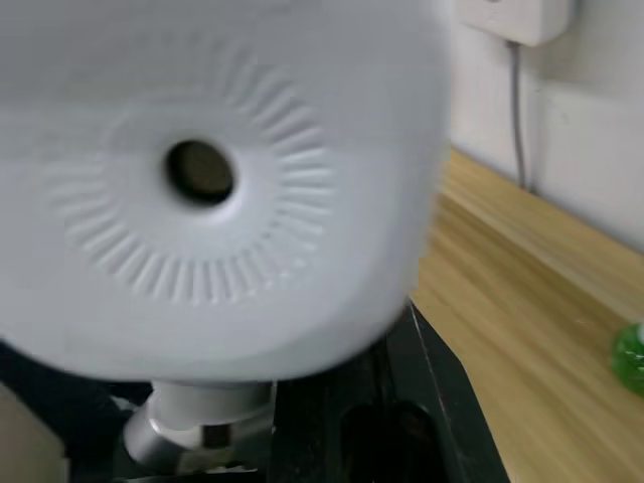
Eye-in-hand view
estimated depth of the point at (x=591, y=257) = 34.8 cm
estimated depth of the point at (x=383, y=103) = 5.4 cm
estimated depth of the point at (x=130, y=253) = 5.6 cm
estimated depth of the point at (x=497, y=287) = 36.3 cm
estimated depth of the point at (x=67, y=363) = 5.7 cm
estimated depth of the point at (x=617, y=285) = 32.3 cm
